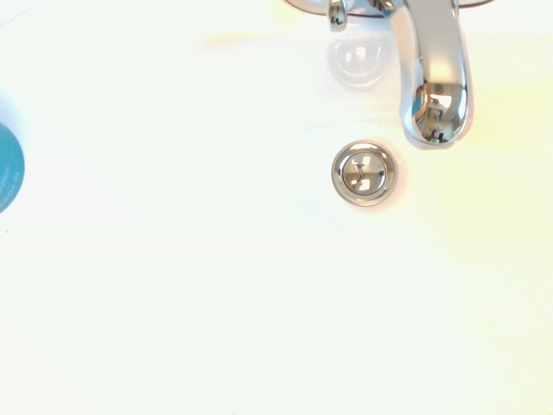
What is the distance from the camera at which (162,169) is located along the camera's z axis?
0.447m

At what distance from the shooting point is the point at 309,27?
0.453 metres

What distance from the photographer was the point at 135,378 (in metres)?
0.429

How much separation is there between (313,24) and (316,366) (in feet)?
0.941

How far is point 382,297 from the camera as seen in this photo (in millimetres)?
429

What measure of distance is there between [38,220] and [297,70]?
10.00 inches

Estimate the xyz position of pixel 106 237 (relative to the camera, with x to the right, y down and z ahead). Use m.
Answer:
(-0.144, 0.029, 0.443)

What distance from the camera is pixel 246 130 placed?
1.467 feet

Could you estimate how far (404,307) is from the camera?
1.401 ft

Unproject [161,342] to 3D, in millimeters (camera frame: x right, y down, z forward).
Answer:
(-96, 115, 433)

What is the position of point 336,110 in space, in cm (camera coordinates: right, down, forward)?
(5.0, -7.9, 44.6)

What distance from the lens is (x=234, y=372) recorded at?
1.405ft

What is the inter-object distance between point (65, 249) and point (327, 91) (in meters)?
0.259

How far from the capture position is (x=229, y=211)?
44.1 cm

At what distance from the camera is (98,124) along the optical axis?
45.1cm

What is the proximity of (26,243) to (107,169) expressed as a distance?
0.302 feet

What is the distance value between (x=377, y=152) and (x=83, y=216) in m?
0.253

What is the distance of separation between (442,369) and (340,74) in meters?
0.256
